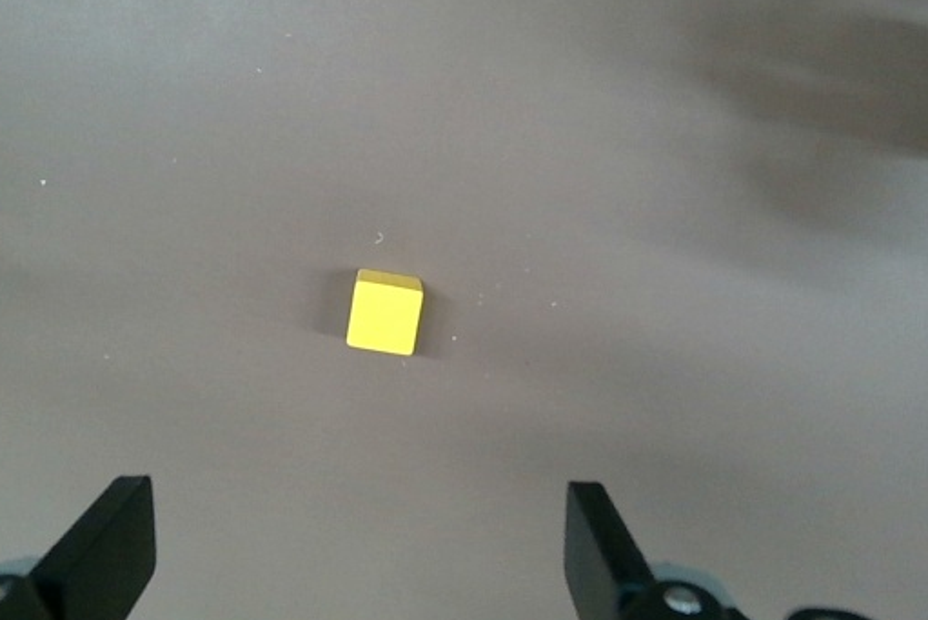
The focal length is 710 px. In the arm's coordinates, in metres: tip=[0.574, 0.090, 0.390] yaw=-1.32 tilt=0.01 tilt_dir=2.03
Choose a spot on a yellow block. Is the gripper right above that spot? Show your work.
Yellow block: pixel (385, 299)
Spot straight below the gripper: (401, 259)
Gap right in the picture ~ -0.011 m
Gap up in the picture ~ -0.021 m
Picture right, in the arm's axes = (cos(yaw), sin(yaw)) = (cos(-1.32), sin(-1.32)) = (0.248, -0.969)
Picture up, in the arm's axes = (-sin(yaw), cos(yaw)) = (0.969, 0.248)
Move = gap right * picture right + gap up * picture up = -0.011 * (0.248, -0.969) + (-0.021) * (0.969, 0.248) = (-0.023, 0.005) m
Goal = tip + move = (0.574, 0.090) + (-0.023, 0.005) = (0.551, 0.095) m
Length of the move = sqrt((-0.023)**2 + 0.005**2) = 0.024 m
Lined up (within 0.02 m)? 0.024 >= 0.02, so no
